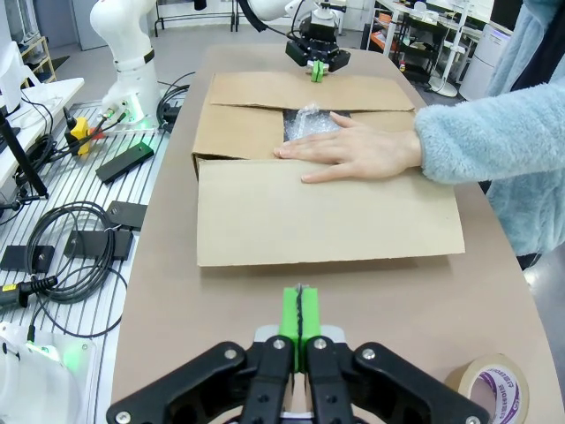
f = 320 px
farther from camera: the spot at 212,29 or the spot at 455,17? the spot at 212,29
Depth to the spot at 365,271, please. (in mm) 404 mm
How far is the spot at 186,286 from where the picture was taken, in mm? 374 mm
